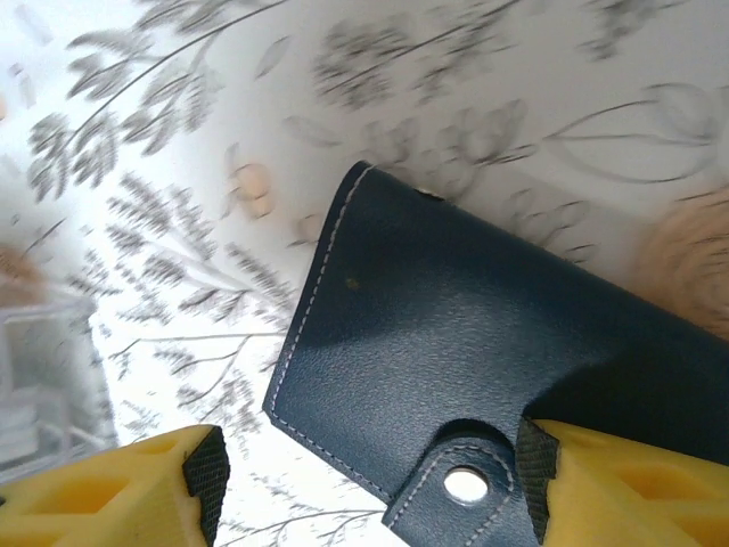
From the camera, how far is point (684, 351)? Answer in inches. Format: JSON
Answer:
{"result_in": 3.0}
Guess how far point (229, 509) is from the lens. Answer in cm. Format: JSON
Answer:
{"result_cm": 16.3}
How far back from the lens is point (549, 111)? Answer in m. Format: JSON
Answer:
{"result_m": 0.084}
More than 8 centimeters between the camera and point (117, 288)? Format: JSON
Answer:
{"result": true}
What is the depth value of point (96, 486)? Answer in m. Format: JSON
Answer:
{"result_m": 0.070}
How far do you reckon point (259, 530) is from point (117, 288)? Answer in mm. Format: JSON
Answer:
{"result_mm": 100}
